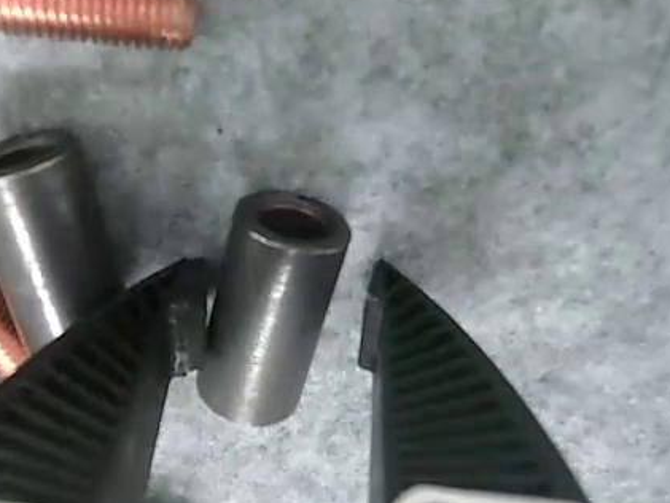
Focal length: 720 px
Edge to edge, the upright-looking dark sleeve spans 1.7 centimeters.
